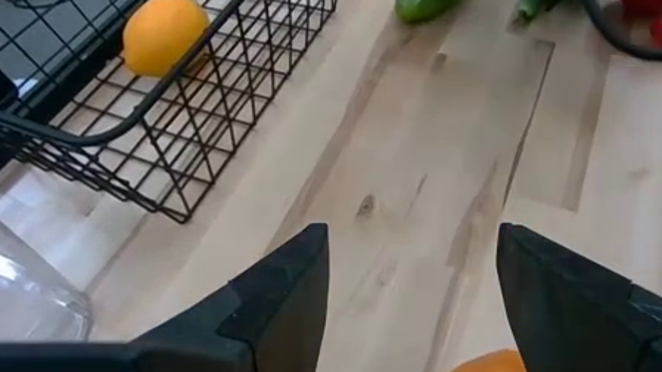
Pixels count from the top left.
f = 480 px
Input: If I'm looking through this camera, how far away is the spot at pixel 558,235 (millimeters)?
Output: around 287 mm
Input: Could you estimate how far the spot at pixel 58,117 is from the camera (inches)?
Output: around 16.1 in
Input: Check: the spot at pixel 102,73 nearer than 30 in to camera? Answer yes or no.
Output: yes
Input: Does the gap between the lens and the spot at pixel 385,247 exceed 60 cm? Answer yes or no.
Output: no
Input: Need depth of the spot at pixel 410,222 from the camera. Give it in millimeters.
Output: around 309 mm
